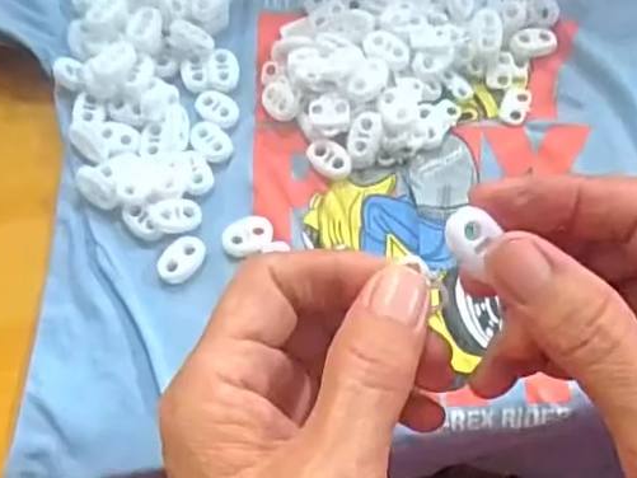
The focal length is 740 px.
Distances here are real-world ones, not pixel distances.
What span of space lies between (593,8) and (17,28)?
0.922 feet

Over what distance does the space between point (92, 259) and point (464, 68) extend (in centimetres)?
19.3

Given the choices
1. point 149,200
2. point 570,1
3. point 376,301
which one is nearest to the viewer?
point 376,301

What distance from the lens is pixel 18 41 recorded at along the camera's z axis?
13.98 inches

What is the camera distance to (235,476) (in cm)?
17.8

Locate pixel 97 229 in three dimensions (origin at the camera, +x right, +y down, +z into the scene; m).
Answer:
(-0.099, -0.004, 0.333)

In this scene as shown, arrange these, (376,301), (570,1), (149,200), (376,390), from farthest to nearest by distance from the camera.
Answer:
1. (570,1)
2. (149,200)
3. (376,301)
4. (376,390)

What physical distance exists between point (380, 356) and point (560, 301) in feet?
0.16

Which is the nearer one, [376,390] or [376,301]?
[376,390]

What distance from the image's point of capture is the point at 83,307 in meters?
0.32

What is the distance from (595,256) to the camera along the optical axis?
22.2 centimetres

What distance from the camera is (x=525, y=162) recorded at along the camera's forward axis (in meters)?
0.33

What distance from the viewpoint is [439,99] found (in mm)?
346

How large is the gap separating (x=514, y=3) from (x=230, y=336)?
0.790ft

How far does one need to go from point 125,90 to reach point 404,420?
0.21m

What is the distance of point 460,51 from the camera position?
1.144 ft

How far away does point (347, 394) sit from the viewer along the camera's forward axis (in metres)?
0.18

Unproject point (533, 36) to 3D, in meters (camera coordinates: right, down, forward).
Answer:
(0.103, -0.097, 0.353)

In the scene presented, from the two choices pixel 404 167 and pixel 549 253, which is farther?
pixel 404 167

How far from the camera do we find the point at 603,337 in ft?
0.60

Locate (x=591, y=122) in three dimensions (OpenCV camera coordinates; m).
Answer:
(0.127, -0.054, 0.341)
